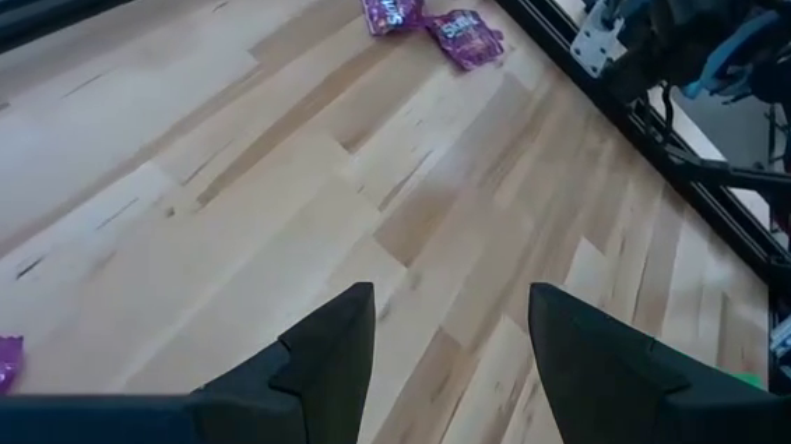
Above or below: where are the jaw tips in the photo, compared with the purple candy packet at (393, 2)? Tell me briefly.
In the photo, the jaw tips are below the purple candy packet at (393, 2).
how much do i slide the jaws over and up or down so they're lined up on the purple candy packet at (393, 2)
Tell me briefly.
Roughly 3.4 cm left and 11.2 cm up.
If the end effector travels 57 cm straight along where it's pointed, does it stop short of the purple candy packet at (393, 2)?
no
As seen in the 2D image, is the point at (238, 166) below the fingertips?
No.
